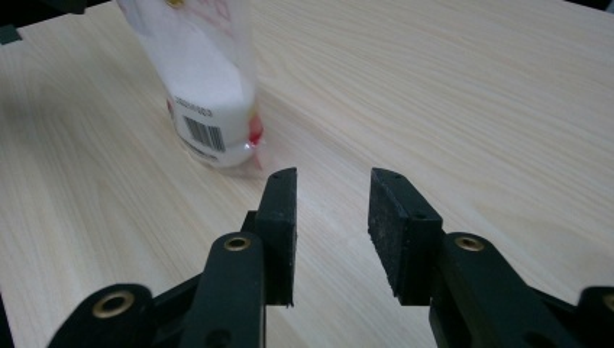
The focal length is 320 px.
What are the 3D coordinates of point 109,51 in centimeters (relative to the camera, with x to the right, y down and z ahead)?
(-20.9, -13.1, 33.2)

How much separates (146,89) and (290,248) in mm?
272

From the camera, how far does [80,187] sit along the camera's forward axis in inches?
8.56

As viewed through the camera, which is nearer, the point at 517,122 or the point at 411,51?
the point at 517,122

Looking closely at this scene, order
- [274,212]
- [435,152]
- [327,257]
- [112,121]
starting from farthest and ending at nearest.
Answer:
[112,121], [435,152], [327,257], [274,212]

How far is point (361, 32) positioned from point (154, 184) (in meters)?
0.266

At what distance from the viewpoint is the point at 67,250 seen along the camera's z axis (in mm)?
188

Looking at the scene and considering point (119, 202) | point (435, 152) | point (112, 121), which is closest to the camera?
point (119, 202)

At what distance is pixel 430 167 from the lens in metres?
0.221

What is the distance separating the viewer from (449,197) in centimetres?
20.5

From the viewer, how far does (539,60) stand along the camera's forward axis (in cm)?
30.4

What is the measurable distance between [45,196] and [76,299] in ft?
0.286

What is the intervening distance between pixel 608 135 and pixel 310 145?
22.7 cm

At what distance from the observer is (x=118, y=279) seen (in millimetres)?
175

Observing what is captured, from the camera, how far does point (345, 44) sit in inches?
12.97

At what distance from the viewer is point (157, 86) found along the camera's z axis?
0.290 meters

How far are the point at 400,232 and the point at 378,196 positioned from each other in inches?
0.80

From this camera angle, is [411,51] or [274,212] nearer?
[274,212]

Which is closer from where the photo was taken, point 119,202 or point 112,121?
point 119,202

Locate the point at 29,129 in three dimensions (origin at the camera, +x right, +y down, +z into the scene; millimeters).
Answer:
(-228, -37, 257)

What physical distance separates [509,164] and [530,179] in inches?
0.64

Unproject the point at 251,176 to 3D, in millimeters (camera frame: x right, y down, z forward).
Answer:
(-38, 1, 220)

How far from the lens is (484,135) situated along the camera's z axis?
0.240 meters
